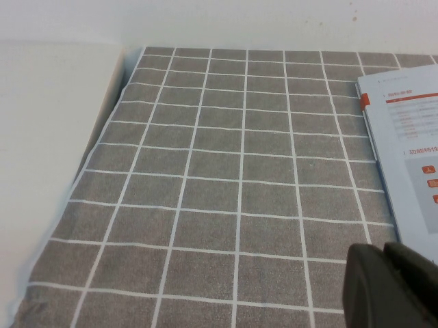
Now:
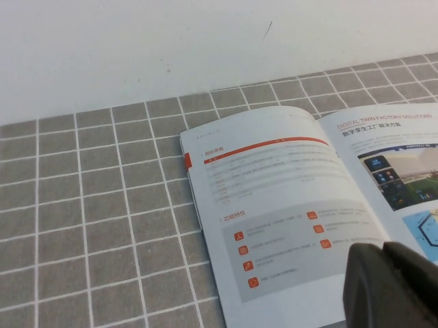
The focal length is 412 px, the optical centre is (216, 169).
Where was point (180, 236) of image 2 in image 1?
[348, 161]
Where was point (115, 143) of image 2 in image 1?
[284, 77]
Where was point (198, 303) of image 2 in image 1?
[366, 223]
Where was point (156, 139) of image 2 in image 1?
[328, 81]
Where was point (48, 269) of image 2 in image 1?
[201, 155]
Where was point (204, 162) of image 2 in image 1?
[387, 101]
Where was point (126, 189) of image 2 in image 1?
[290, 112]
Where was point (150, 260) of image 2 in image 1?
[311, 173]
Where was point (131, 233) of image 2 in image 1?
[292, 147]
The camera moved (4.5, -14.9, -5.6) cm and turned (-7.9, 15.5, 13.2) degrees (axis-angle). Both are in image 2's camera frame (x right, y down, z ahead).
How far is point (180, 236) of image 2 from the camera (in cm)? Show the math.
Match in image 1: (348, 161)
Lens distortion: small
Corrected for the turn = (348, 161) rotated by (7.9, -15.5, -13.2) degrees = (223, 89)
Shift in y = 89 - 236 = -147 px
Pixels from centre = 89 - 169 = -80 px
Depth = (focal length * move down - pixels from centre * move ahead) / shift = (412 * (-14.9) - (-80) * (-5.6)) / (-147) = (-6138.8 - 448) / (-147) = -6586.8 / (-147) = 44.8 cm
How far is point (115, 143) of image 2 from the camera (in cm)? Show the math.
Match in image 1: (284, 77)
Lens distortion: small
Corrected for the turn = (284, 77) rotated by (7.9, -15.5, -13.2) degrees = (142, 15)
Shift in y = 15 - 143 = -128 px
Pixels from centre = 15 - 169 = -154 px
Depth = (focal length * move down - pixels from centre * move ahead) / shift = (412 * (-14.9) - (-154) * (-5.6)) / (-128) = (-6138.8 - 862.4) / (-128) = -7001.2 / (-128) = 54.7 cm
